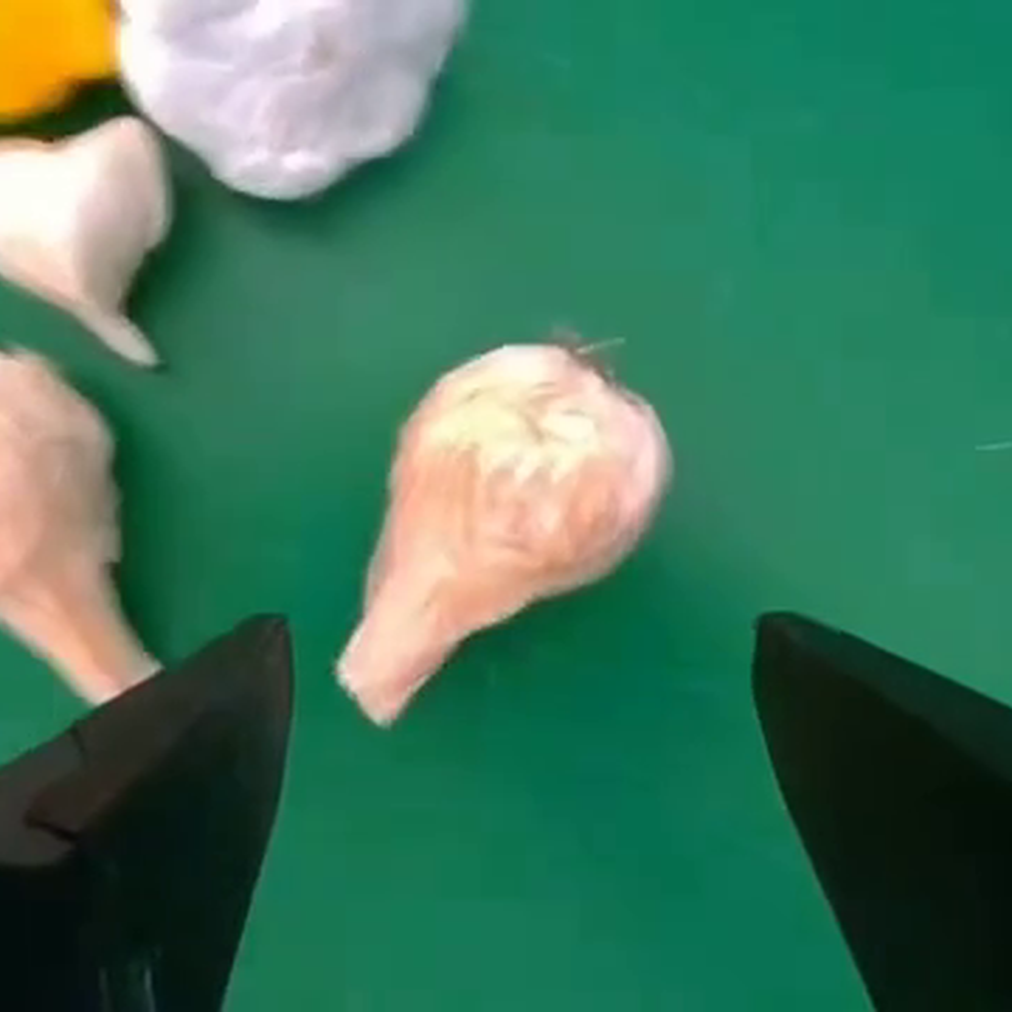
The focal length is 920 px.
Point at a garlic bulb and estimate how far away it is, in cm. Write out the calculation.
Position in the image: (507, 490)
Endpoints: (367, 583), (638, 397)
Size in the image = sqrt((638 - 367)^2 + (583 - 397)^2) = 329 px
Physical size ≈ 5.2 cm
Depth = focal length * physical size / size in the image = 920 * 5.2 / 329 = 14.5 cm
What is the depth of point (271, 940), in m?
0.178
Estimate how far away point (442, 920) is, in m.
0.178
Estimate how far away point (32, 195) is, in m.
0.142
